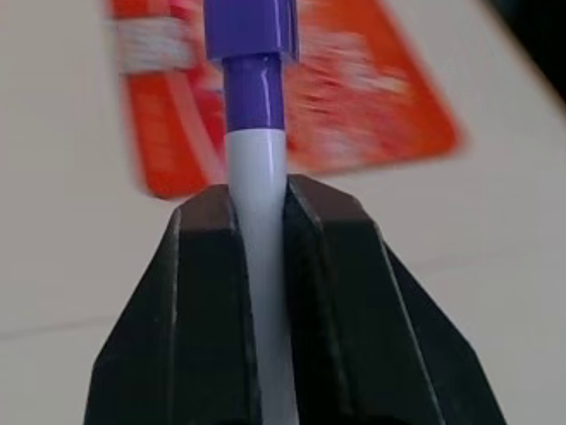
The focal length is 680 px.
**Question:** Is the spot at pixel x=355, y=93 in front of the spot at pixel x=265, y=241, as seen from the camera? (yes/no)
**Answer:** No.

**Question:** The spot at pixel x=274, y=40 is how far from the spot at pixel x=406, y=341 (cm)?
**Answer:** Looks like 5.1 cm.

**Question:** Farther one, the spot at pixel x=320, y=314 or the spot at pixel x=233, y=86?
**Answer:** Probably the spot at pixel x=233, y=86.

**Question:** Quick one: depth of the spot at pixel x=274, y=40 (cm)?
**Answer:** Maybe 9.9 cm.

